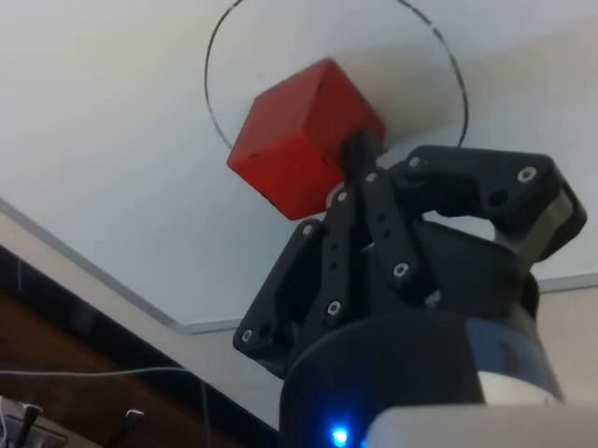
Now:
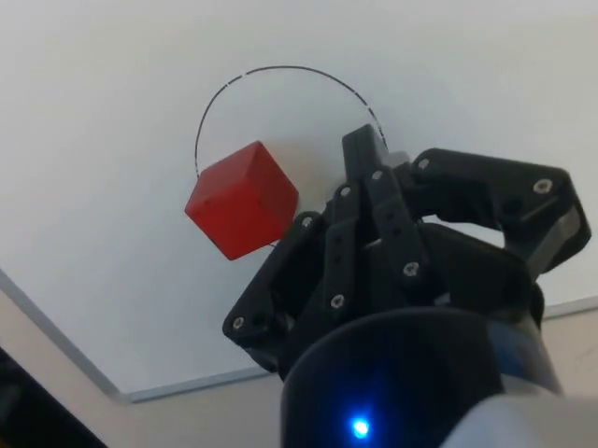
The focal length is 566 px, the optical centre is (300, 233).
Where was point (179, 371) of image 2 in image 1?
[235, 309]
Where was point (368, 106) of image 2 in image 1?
[433, 26]
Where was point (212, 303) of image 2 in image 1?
[258, 252]
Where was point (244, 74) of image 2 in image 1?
out of view
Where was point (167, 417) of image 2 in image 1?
[231, 345]
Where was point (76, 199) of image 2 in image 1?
[84, 150]
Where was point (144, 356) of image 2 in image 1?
[196, 296]
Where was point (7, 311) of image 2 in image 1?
[50, 254]
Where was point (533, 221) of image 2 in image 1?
moved
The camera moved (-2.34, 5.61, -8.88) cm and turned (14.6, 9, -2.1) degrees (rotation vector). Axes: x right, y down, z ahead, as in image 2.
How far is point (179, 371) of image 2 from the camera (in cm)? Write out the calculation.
In image 1: (235, 309)
Lens distortion: small
With the camera's turn undone = (235, 309) rotated by (-14.6, -9, 2.1) degrees = (128, 466)
Parallax in y = 466 − 371 = 95 px
Pixels from centre = 466 − 233 = 233 px
Depth = (focal length × move down − pixels from centre × move ahead) ÷ parallax = (566 × 5.61 − 233 × (-8.88)) ÷ 95 = (3175.26 − (-2069.04)) ÷ 95 = 5244.3 ÷ 95 = 55.2 cm
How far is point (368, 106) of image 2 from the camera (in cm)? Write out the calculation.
In image 1: (433, 26)
Lens distortion: small
With the camera's turn undone = (433, 26) rotated by (-14.6, -9, 2.1) degrees = (341, 185)
Parallax in y = 185 − 106 = 79 px
Pixels from centre = 185 − 233 = -48 px
Depth = (focal length × move down − pixels from centre × move ahead) ÷ parallax = (566 × 5.61 − (-48) × (-8.88)) ÷ 79 = (3175.26 − 426.24) ÷ 79 = 2749.02 ÷ 79 = 34.8 cm
